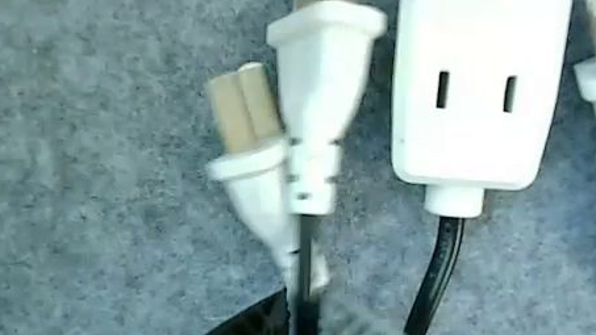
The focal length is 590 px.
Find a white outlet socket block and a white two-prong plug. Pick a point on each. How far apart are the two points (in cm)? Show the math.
White outlet socket block: pixel (478, 51), depth ~ 10.3 cm
White two-prong plug: pixel (324, 45), depth ~ 10.8 cm
Difference in the image plane ~ 2.7 cm
Depth difference = 10.8 - 10.3 = 0.5 cm
Distance = sqrt(difference in the image plane**2 + depth difference**2) = sqrt(2.7**2 + 0.5**2) = 2.7 cm
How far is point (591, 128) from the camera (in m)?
0.12
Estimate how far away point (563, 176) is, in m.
0.13
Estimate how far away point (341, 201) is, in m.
0.13
